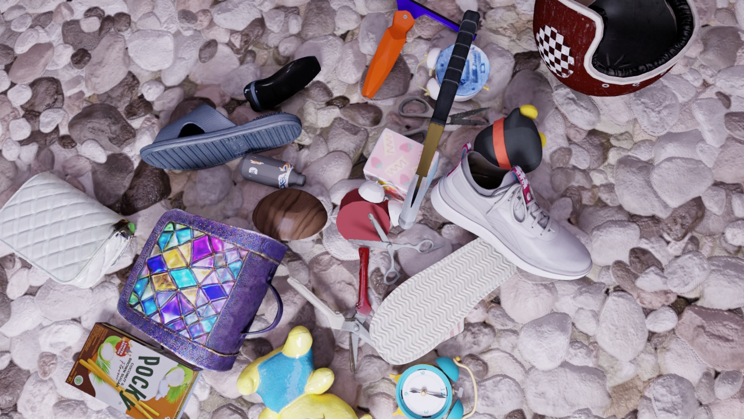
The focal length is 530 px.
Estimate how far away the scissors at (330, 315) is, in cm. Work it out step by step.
Edges: (365, 247), (352, 373)
Real size across the view ≈ 19.7 cm
Size in pixels = sqrt((365 - 352)^2 + (373 - 247)^2) = 127 px
Depth = focal length * real size / size in pixels = 530 * 19.7 / 127 = 82.2 cm
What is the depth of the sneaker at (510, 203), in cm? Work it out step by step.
Edges: (450, 170), (592, 266)
Real size across the view ≈ 25.3 cm
Size in pixels = sqrt((592 - 450)^2 + (266 - 170)^2) = 171 px
Depth = focal length * real size / size in pixels = 530 * 25.3 / 171 = 78.4 cm
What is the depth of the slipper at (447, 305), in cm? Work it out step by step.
Edges: (380, 356), (491, 245)
Real size across the view ≈ 24.2 cm
Size in pixels = sqrt((491 - 380)^2 + (356 - 245)^2) = 157 px
Depth = focal length * real size / size in pixels = 530 * 24.2 / 157 = 81.7 cm
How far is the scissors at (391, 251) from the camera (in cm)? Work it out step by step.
Edges: (348, 239), (441, 246)
Real size across the view ≈ 14.4 cm
Size in pixels = sqrt((441 - 348)^2 + (246 - 239)^2) = 93 px
Depth = focal length * real size / size in pixels = 530 * 14.4 / 93 = 82.1 cm
